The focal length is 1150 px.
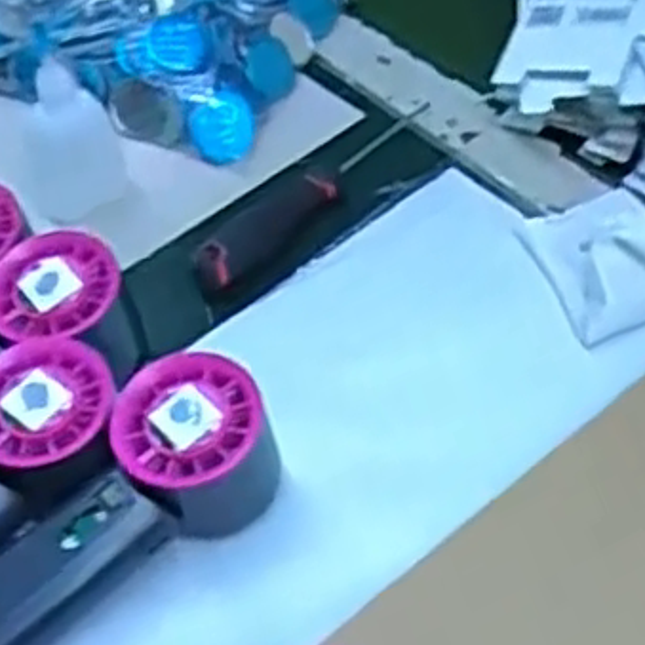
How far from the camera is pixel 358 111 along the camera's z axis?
0.613m

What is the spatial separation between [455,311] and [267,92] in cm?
18.0

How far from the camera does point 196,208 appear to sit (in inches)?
22.53

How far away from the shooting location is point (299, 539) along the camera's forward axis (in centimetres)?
45.3

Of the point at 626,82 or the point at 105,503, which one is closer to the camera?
the point at 105,503

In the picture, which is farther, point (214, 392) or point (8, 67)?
point (8, 67)

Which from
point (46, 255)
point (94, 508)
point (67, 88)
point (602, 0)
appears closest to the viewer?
point (94, 508)

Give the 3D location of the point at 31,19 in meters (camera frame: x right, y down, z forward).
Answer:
(-0.159, -0.166, 0.627)

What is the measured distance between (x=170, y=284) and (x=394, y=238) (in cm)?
10.9

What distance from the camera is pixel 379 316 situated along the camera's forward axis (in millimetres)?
515

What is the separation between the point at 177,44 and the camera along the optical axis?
0.602 metres

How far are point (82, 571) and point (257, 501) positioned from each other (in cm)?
7.9

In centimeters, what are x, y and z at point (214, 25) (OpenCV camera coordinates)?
(-5.8, -15.9, 61.6)

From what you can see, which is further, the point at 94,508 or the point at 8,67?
the point at 8,67

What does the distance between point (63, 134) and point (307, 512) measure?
0.760 feet

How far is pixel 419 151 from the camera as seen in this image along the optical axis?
23.27 inches

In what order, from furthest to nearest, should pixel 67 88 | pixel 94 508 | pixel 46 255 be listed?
1. pixel 67 88
2. pixel 46 255
3. pixel 94 508

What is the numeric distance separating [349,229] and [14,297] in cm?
16.5

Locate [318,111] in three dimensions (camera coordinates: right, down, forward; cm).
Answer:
(-0.2, -11.2, 61.4)

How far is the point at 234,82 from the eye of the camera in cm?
60.6

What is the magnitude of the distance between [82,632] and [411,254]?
230 mm

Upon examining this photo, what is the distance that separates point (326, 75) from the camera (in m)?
0.632

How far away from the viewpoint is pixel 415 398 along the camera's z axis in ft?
1.595
